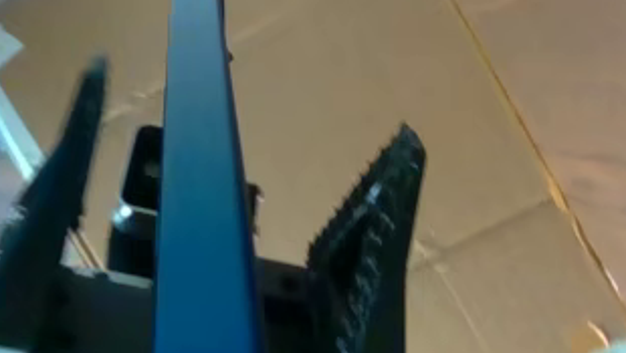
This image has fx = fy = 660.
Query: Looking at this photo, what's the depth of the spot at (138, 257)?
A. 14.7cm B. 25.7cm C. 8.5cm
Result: B
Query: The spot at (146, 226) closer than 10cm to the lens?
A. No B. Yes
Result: A
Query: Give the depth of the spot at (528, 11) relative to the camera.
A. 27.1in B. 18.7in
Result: A
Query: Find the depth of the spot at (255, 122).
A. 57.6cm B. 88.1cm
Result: B
